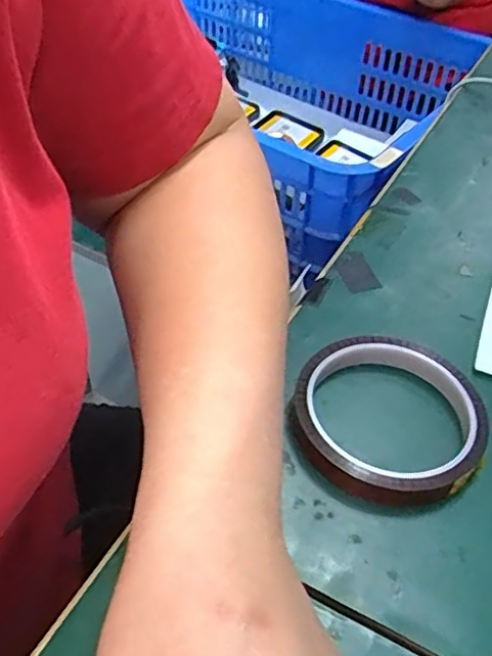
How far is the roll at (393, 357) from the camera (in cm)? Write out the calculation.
Edges: (288, 421), (489, 421)
Physical size ≈ 9.9 cm
Size in pixels = 489 - 288 = 201 px
Focal length ≈ 620 px
Distance = focal length · physical size / size in pixels = 620 · 9.9 / 201 = 30.5 cm
